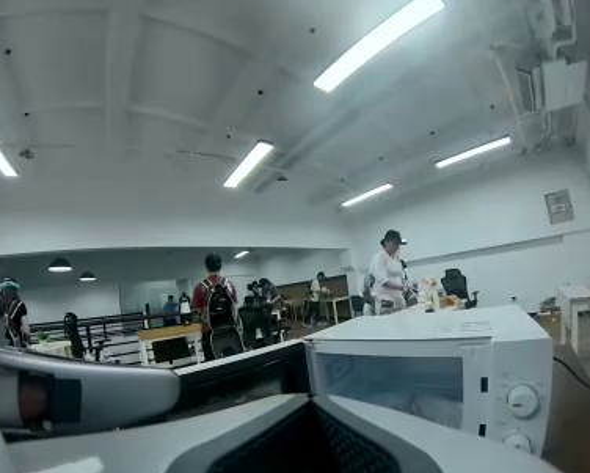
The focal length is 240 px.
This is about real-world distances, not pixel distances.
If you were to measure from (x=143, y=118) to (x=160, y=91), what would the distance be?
0.565 m

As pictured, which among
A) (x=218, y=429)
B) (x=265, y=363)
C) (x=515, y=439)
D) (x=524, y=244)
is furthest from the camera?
(x=524, y=244)

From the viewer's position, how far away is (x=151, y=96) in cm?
272.5

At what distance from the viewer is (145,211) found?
3827 millimetres

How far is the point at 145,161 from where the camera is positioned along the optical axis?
153.06 inches

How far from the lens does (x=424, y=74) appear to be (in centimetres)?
250.4

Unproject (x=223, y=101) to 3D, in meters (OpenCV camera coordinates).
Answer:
(-0.955, -1.816, 3.030)

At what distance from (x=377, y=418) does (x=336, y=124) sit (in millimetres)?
3841

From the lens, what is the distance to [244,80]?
108.78 inches

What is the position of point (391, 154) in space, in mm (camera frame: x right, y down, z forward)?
(1765, -1573, 4233)

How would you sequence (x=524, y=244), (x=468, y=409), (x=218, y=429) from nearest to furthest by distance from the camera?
(x=218, y=429)
(x=468, y=409)
(x=524, y=244)

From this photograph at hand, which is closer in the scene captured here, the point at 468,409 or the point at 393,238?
the point at 468,409

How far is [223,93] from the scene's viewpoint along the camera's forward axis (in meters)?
2.910

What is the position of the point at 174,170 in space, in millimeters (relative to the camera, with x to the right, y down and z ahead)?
(-2206, -1261, 4231)

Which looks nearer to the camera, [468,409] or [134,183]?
[468,409]

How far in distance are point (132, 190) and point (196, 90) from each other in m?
2.089

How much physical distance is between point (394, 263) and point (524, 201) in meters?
3.204

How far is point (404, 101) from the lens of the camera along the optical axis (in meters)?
2.989

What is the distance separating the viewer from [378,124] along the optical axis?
11.436ft

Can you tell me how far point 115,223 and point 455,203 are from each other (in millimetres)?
6186

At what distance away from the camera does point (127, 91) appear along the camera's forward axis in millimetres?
2529

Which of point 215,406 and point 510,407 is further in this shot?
point 215,406

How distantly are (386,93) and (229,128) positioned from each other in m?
2.244
